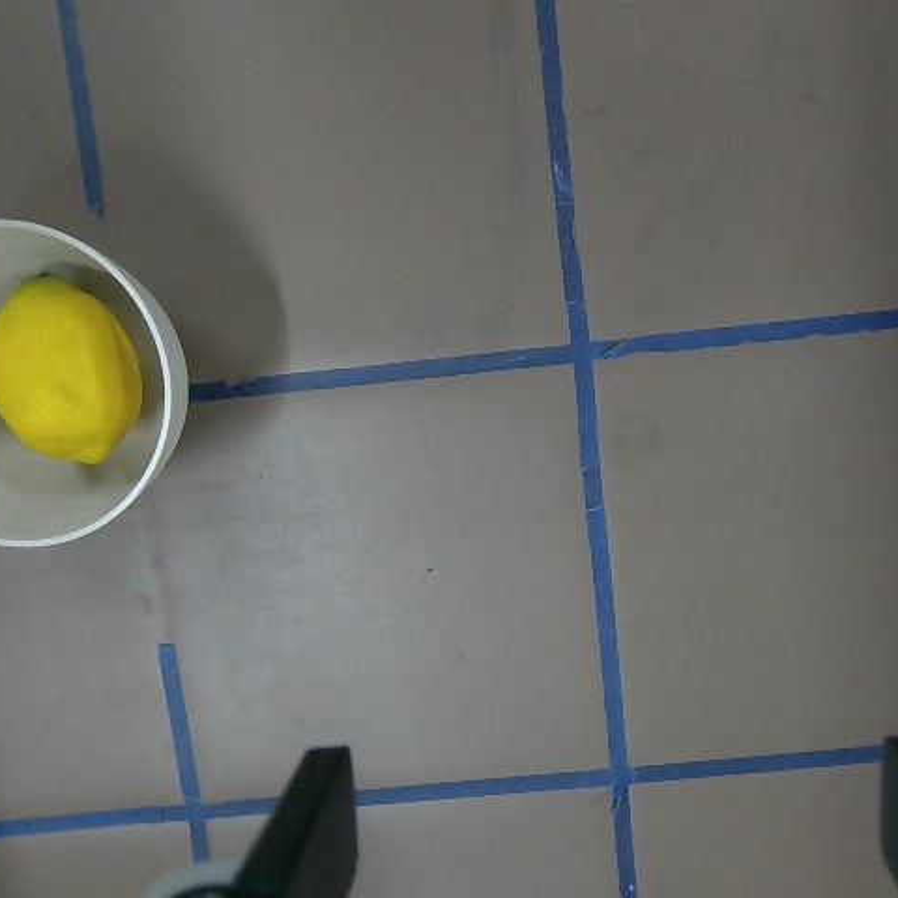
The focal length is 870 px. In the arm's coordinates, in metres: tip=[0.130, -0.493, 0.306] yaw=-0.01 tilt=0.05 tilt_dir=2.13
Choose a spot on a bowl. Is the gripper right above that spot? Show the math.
Bowl: at (10, 496)
Spot straight below the gripper: (586, 513)
Error right in the image ≈ -0.292 m
Error up in the image ≈ 0.019 m
Image right, in the arm's axes = (cos(yaw), sin(yaw)) = (cos(-0.01), sin(-0.01)) = (1.000, -0.010)
Image up, in the arm's axes = (-sin(yaw), cos(yaw)) = (0.010, 1.000)
Move = error right · image right + error up · image up = -0.292 · (1.000, -0.010) + 0.019 · (0.010, 1.000) = (-0.292, 0.022) m
Target = tip + move = (0.130, -0.493) + (-0.292, 0.022) = (-0.162, -0.471) m
Length of the move = √((-0.292)² + 0.022²) = 0.293 m
Lined up (within 0.02 m)? 0.293 ≥ 0.02, so no
